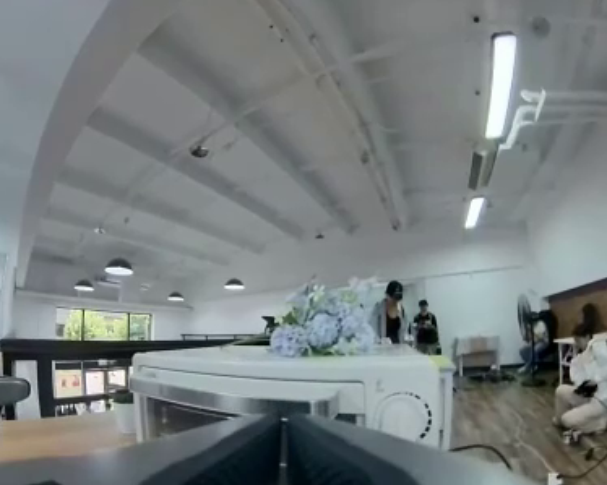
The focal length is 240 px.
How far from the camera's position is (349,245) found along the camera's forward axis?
616.2 cm

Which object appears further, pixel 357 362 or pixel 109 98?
pixel 109 98

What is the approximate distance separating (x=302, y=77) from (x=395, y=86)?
100.3 cm

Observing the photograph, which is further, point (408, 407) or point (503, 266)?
point (503, 266)

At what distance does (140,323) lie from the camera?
571.5cm

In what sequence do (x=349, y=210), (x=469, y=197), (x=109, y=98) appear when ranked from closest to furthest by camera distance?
(x=109, y=98), (x=469, y=197), (x=349, y=210)

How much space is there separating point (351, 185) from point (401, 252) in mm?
2156

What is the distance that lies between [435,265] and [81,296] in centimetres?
916.8

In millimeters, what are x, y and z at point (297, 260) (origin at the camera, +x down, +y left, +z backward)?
(465, 147, -6461)

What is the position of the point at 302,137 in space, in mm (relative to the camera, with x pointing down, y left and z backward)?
(-1502, 4, -3445)

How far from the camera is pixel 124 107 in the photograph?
102.62 inches

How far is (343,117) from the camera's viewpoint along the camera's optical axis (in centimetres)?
296.8

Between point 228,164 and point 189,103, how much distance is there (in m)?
1.35

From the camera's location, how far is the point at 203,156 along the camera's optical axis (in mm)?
2491

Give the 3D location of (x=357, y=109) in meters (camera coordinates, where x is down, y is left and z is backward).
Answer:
(-1.551, -0.624, -2.734)

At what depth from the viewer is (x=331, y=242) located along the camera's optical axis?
635.4 cm

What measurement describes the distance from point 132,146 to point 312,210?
3678 mm

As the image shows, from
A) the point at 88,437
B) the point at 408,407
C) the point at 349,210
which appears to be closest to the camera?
the point at 408,407

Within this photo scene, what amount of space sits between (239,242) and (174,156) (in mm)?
3234

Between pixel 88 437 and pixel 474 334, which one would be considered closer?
pixel 88 437

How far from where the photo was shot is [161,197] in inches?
180.90

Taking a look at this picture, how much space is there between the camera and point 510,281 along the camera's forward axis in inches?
172.37

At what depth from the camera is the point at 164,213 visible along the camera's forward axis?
4944 millimetres
